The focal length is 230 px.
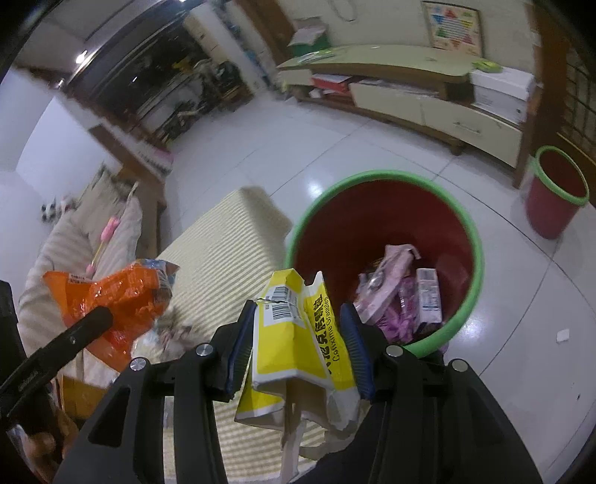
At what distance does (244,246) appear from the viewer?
393mm

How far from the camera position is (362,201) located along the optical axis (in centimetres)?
33.3

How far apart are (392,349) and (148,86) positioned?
4928mm

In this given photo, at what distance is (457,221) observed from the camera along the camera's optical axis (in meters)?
0.236

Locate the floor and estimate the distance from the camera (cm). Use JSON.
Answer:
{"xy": [260, 148], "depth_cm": 156.1}

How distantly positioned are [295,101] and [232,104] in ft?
4.225

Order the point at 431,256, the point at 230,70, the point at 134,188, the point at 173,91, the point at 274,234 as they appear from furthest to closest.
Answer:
the point at 173,91 > the point at 230,70 > the point at 134,188 > the point at 274,234 > the point at 431,256

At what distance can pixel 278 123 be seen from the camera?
1.676 m

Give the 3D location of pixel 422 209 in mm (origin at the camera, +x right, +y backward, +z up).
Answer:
(186, -302, 61)

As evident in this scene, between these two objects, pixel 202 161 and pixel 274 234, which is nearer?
pixel 274 234

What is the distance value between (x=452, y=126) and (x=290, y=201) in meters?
0.853

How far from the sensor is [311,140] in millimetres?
1309

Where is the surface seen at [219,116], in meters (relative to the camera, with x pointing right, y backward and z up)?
(-1.137, -2.773, 1.946)

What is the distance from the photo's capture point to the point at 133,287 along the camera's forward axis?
14.1cm

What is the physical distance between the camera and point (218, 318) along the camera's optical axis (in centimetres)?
33.8

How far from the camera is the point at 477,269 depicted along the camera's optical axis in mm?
184

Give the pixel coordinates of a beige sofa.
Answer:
(73, 239)

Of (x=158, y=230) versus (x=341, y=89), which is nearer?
(x=341, y=89)

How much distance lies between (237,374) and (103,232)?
1.716 metres
